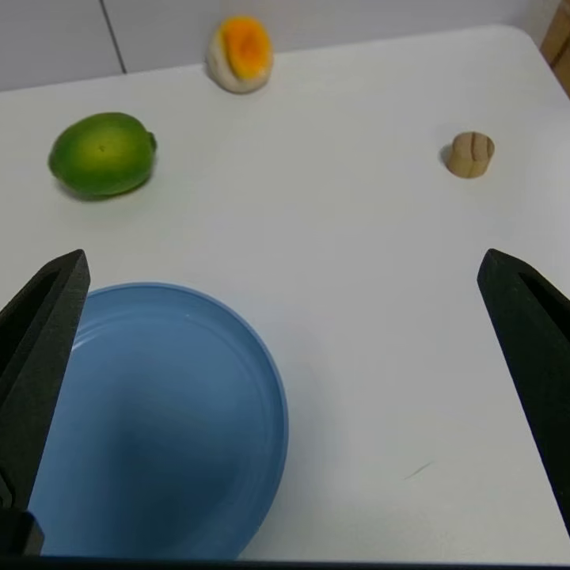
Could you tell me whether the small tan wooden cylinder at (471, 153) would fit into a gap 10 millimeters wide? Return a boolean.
False
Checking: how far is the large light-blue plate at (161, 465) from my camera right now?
Close to 30.9 centimeters.
